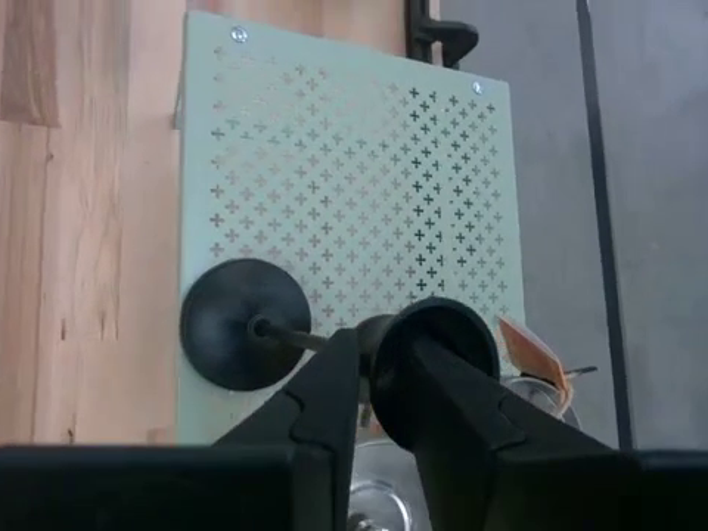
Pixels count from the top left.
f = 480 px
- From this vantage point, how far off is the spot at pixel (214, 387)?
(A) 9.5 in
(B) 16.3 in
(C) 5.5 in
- A
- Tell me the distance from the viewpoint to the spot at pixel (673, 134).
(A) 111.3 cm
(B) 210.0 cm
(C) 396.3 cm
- B
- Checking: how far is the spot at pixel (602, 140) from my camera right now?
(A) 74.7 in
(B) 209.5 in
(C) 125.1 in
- A
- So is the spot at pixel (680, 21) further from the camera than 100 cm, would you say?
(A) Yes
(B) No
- A
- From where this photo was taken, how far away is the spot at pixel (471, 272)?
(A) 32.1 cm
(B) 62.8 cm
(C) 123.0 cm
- A
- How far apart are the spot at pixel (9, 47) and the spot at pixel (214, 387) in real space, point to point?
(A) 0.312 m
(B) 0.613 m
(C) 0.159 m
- A
